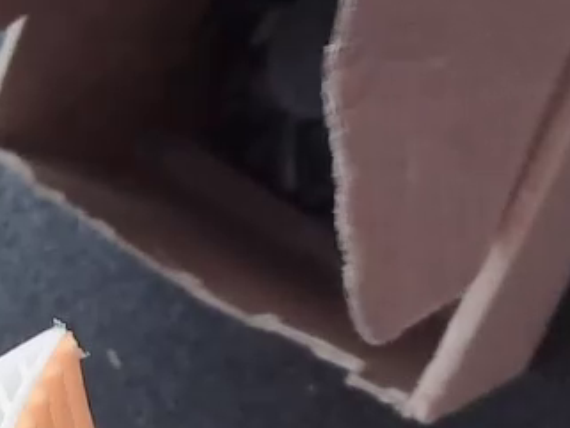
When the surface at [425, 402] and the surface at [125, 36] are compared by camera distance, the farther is the surface at [125, 36].
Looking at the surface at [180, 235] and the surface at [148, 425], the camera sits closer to the surface at [180, 235].
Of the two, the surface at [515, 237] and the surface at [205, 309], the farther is the surface at [205, 309].
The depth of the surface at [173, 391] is 14 inches.
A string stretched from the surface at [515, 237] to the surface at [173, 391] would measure 7 inches.
